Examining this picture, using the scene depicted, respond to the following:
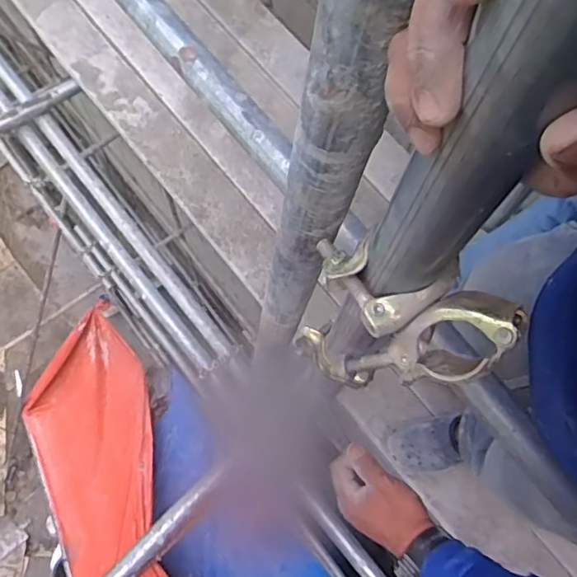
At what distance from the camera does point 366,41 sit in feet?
0.792

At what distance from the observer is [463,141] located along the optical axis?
0.217 m

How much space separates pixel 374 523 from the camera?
2.023 feet

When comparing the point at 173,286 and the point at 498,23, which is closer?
the point at 498,23

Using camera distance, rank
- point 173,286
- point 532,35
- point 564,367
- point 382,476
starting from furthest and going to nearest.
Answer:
point 173,286 → point 382,476 → point 564,367 → point 532,35

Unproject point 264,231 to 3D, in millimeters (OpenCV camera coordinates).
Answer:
(-67, -157, 1585)

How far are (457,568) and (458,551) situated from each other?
0.065 ft

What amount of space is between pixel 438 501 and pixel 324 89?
4.371 feet

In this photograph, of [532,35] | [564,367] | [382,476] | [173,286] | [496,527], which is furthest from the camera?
[173,286]

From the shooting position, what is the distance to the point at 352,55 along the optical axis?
0.822 ft

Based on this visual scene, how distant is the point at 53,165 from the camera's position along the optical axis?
1.732 meters

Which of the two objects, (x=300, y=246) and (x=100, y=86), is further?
(x=100, y=86)

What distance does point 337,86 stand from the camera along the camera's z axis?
10.71 inches

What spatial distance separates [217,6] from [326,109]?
5.762 feet

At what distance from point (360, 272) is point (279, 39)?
5.310ft

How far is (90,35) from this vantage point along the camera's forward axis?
68.91 inches

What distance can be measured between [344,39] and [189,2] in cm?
178.0

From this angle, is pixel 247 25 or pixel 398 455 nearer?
pixel 398 455

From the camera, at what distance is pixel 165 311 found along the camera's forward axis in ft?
5.346

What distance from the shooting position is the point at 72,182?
5.637 feet

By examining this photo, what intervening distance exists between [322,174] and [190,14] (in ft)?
5.473

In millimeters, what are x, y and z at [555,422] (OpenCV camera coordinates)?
(209, 105, 453)

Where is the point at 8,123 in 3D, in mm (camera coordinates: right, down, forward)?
(-828, -489, 1710)
